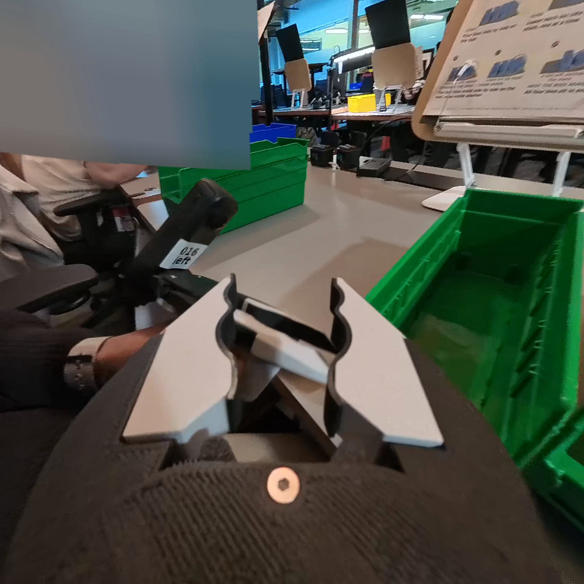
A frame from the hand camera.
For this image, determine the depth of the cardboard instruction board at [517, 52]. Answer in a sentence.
Relative to the camera, the cardboard instruction board at [517, 52] sits at a depth of 402 mm.

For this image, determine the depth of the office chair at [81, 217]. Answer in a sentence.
Relative to the camera, the office chair at [81, 217] sits at a depth of 877 mm.

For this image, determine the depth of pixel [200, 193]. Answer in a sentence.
Relative to the camera, pixel [200, 193] sits at a depth of 206 mm.

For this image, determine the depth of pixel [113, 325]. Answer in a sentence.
Relative to the camera, pixel [113, 325] sits at a depth of 1424 mm.

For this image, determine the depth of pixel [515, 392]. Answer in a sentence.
Relative to the camera, pixel [515, 392] sits at a depth of 177 mm.

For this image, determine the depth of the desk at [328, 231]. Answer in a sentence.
Relative to the camera, the desk at [328, 231] sits at a depth of 503 mm.

